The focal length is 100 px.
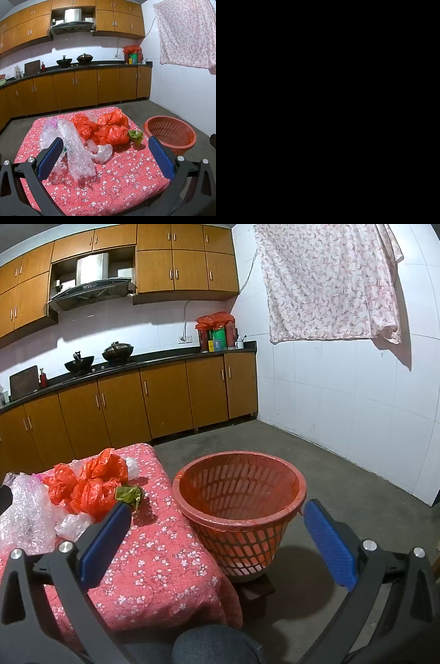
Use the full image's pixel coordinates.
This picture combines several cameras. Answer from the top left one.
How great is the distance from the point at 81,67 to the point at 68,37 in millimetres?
958

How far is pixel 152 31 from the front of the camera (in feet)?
5.048

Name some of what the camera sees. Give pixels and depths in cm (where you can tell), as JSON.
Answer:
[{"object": "red flowered cloth", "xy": [106, 182], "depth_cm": 21.5}, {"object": "empty red slotted basket", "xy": [170, 132], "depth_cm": 51.7}, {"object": "crumpled green wrapper", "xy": [135, 135], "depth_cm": 32.7}, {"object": "clear plastic bag", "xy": [103, 151]}]

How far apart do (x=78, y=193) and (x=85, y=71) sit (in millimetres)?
1664

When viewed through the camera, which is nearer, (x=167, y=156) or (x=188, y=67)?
(x=167, y=156)

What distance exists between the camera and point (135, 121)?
56.10 inches

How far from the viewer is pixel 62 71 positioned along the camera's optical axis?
1.476 m

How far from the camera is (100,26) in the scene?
4.889 feet

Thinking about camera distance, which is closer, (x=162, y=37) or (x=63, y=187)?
(x=63, y=187)

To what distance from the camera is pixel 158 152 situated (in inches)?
3.32

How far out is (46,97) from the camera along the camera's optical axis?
1.550 meters

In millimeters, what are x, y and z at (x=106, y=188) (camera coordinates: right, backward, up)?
(-2, -198, -202)

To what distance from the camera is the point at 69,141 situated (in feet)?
0.760

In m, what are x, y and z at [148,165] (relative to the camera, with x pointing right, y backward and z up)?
(0.123, -0.258, -0.172)

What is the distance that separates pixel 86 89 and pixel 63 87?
0.400 m

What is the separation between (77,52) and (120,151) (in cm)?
217.4

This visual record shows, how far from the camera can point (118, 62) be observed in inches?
87.19

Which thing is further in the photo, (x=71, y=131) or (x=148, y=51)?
(x=148, y=51)
